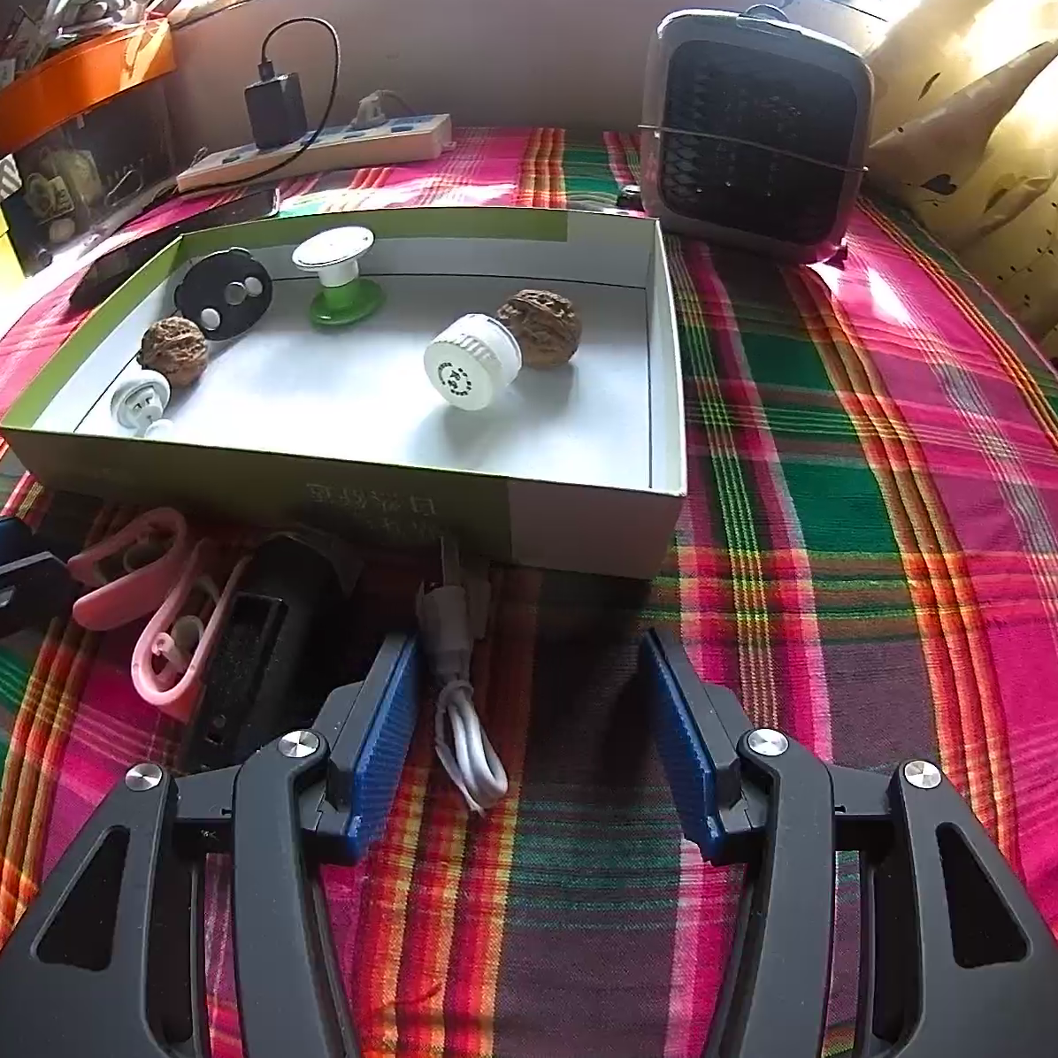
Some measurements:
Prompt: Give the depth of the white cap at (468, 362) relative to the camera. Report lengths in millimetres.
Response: 160 millimetres

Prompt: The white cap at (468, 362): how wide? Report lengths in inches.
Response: 1.2 inches

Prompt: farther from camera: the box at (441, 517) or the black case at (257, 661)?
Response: The box

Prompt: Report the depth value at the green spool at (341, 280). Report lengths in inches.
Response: 7.9 inches

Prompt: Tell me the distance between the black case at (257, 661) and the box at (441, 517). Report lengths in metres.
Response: 0.054 metres

